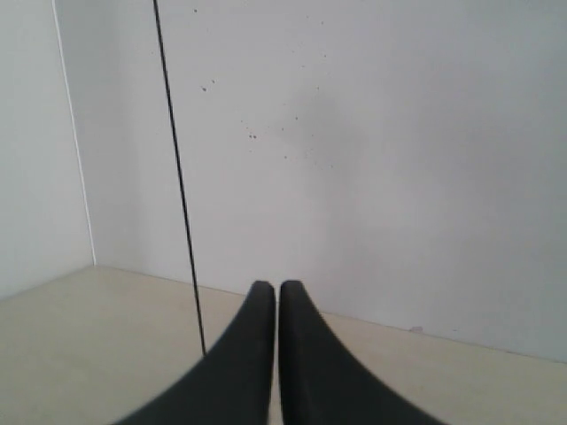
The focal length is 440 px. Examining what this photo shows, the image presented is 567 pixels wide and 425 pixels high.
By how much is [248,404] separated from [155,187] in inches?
34.92

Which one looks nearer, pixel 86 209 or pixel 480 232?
pixel 480 232

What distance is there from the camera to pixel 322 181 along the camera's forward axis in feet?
2.299

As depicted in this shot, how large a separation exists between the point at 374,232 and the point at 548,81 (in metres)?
0.302

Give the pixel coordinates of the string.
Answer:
(181,176)

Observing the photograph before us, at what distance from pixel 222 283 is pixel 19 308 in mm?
410

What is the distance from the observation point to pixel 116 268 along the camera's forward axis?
3.475 ft

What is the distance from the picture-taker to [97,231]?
1.059 metres

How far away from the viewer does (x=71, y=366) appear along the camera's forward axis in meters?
0.660

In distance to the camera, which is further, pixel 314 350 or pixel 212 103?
pixel 212 103

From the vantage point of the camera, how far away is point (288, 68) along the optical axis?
681 millimetres

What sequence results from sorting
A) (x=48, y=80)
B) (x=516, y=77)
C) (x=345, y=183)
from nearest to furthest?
(x=516, y=77)
(x=345, y=183)
(x=48, y=80)

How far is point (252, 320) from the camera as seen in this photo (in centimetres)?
9.2

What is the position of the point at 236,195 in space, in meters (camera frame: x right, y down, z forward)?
(-0.085, 0.000, 0.803)

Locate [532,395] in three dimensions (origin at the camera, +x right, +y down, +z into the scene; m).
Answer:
(0.300, 0.240, 0.527)

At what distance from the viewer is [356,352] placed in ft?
2.095

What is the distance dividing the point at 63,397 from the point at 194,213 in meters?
0.385

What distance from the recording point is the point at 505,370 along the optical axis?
57.8cm
